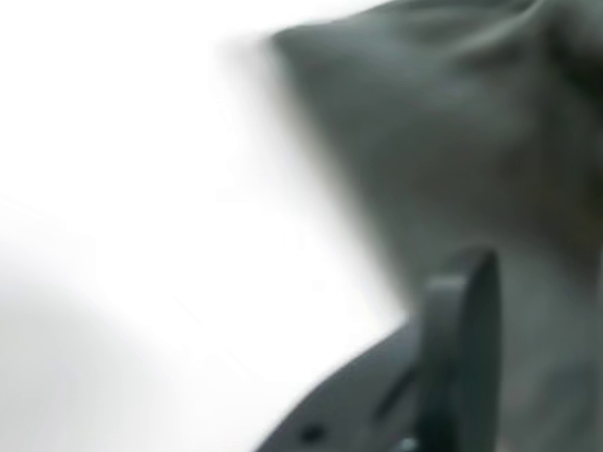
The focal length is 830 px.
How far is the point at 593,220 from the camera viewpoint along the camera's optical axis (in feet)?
0.744

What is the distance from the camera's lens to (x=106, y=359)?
19.4cm

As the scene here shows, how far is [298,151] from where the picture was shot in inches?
8.67

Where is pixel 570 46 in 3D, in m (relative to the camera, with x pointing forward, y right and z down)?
(0.238, 0.076, -0.053)

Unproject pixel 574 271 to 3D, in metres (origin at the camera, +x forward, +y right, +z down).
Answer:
(0.221, 0.074, 0.011)

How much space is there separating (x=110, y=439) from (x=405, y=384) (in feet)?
0.363

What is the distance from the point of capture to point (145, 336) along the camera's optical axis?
0.648ft

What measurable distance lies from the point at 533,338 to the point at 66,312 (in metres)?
0.108

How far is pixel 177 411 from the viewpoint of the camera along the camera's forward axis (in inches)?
7.56

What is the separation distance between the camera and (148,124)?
0.712ft

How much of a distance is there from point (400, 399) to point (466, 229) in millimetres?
136

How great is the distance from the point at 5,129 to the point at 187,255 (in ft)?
0.147

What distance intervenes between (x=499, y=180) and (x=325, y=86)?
0.050 metres

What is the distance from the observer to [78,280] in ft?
0.657

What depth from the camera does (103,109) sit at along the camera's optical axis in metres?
0.217

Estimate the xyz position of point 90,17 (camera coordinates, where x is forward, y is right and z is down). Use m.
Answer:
(0.225, -0.044, -0.046)

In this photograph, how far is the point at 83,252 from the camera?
0.666 ft

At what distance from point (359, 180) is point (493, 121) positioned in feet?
0.139
